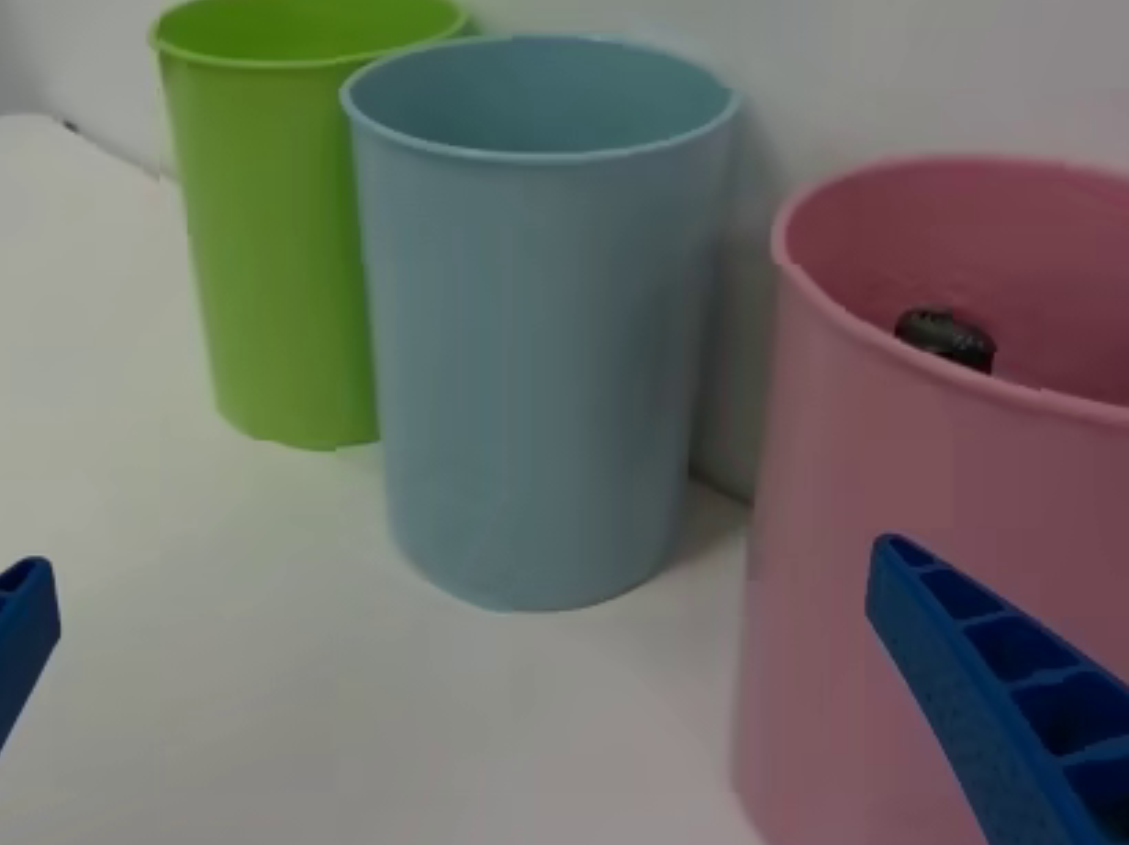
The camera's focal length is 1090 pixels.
Could you tell me how long the light blue bin at 538,268 is in the real world (centimetres)? Answer in a sentence. Answer: A ruler laid along the light blue bin at 538,268 would read about 26.4 centimeters.
Judging by the image, how wide do you think the light blue bin at 538,268 is (centimetres)? Answer in a sentence. Answer: The span of the light blue bin at 538,268 from edge to edge is 14.2 centimeters.
The light blue bin at 538,268 to the pink bin at 1033,480, how far (centimetres)? Answer in a sentence. Answer: The estimated distance from the pink bin at 1033,480 to the light blue bin at 538,268 is 19.1 centimeters.
If you measured from the camera, would the light blue bin at 538,268 or the lime green bin at 260,133 be closer? Answer in a sentence. Answer: Measured from the camera, the closer of the light blue bin at 538,268 and the lime green bin at 260,133 is the light blue bin.
Can you tell how far the pink bin at 1033,480 is from the camera (centimetres)? Answer in a sentence. Answer: The camera's distance to the pink bin at 1033,480 comes out to 25.8 centimeters.
